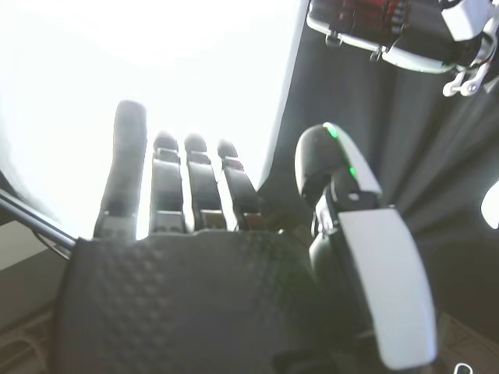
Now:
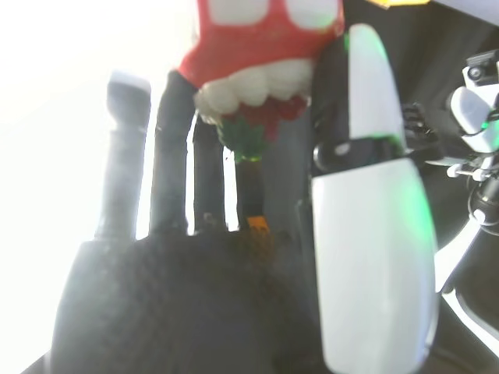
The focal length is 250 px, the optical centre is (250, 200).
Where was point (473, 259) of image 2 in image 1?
out of view
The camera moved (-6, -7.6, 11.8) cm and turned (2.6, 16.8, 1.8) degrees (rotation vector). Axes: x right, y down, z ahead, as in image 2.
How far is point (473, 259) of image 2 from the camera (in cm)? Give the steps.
In image 1: out of view, so can't triangulate
Estimated depth: about 48.8 cm
